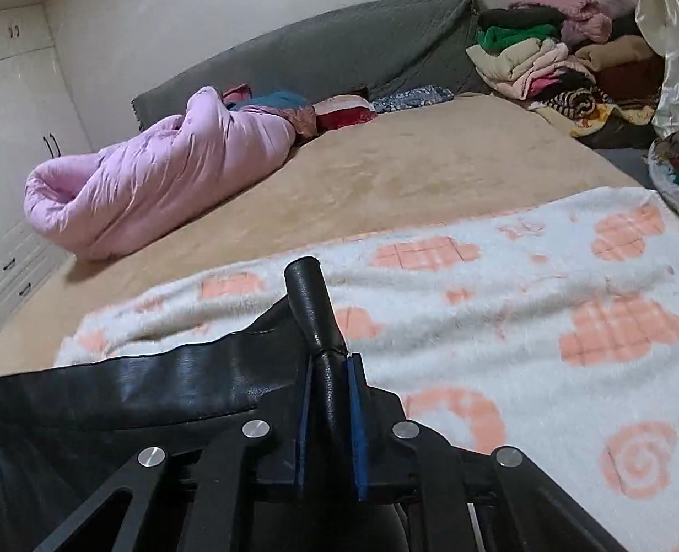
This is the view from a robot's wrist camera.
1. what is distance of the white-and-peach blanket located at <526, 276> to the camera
approx. 12.8 in
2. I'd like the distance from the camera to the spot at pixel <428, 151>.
approx. 31.1 in
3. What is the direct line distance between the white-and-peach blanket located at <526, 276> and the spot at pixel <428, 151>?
approx. 22.1 in
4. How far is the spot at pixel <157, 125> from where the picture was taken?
approx. 37.6 in
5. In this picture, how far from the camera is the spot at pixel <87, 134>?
approx. 81.5 in
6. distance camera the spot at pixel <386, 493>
approx. 2.4 in
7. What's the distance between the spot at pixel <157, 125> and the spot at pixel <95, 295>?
approx. 24.8 in
